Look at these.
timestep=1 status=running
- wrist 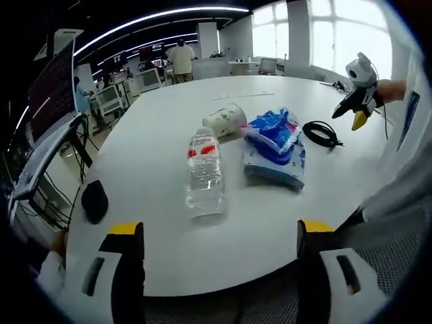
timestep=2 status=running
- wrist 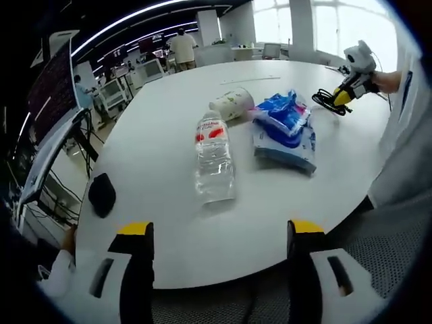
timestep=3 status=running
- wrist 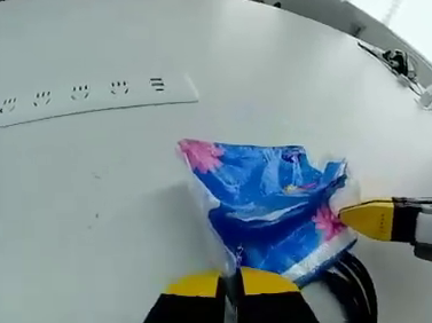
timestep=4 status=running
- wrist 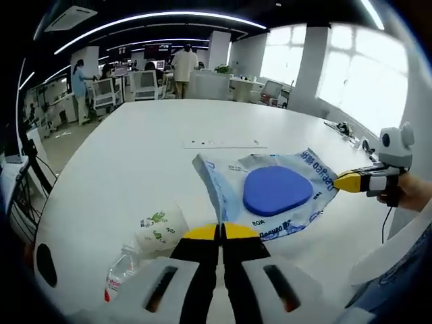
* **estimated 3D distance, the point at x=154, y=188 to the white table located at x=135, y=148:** 186 mm
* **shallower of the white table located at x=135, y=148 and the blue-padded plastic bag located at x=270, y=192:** the blue-padded plastic bag
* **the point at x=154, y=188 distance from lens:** 287 mm
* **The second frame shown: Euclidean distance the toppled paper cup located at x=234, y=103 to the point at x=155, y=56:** 2887 mm
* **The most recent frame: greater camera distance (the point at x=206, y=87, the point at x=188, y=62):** the point at x=188, y=62
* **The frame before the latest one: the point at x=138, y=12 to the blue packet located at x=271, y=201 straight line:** 435 mm
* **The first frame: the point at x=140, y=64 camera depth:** 2337 mm
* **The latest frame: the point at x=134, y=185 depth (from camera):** 281 mm
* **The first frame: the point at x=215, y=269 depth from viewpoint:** 132 mm
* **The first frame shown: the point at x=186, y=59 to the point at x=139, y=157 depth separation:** 1851 mm
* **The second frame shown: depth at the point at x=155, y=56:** 2021 mm
